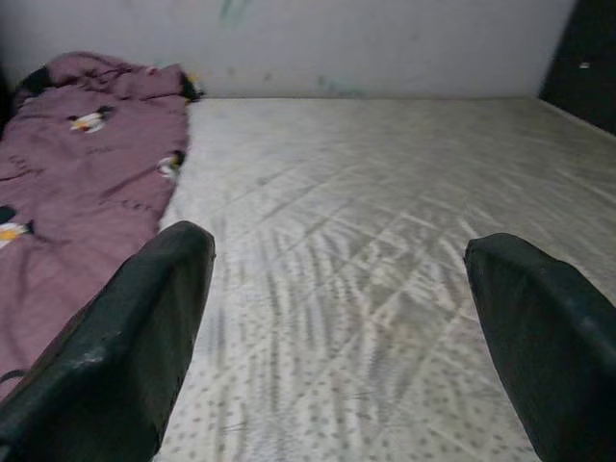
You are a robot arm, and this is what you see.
Of the mattress at [365, 192] and the surface at [453, 327], the lower depth value goes to the surface at [453, 327].
When the surface at [250, 286] and the surface at [437, 445] are compared by distance to the camera, the closer is the surface at [437, 445].
Out of the surface at [57, 196] and the surface at [512, 384], closest to the camera is the surface at [512, 384].
Seen from the camera, the surface at [387, 324] lies at a depth of 22 inches.
As the crow flies, the mattress at [365, 192] to the surface at [453, 327] is 15 inches.
The surface at [282, 270] lies at roughly 25 inches from the camera.
